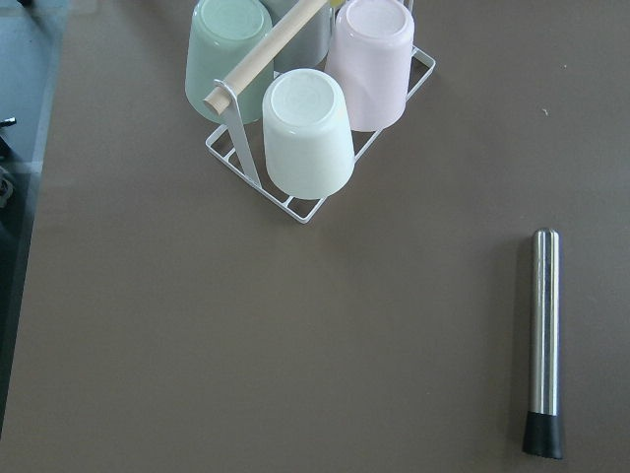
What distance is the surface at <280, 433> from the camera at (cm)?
The depth is 41.2 centimeters.
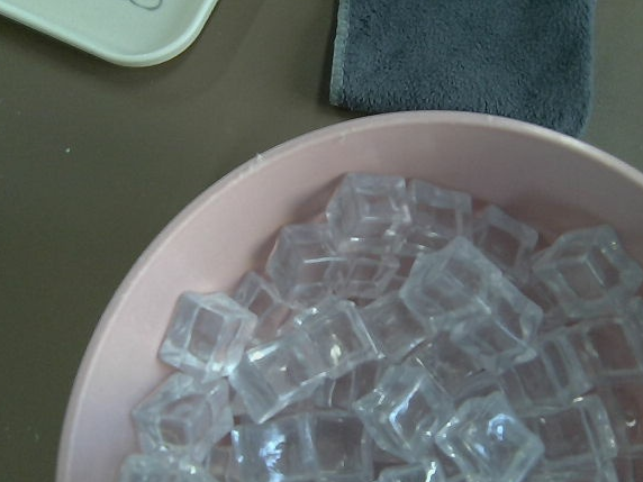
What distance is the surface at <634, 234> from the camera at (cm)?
The depth is 15.7 centimeters.
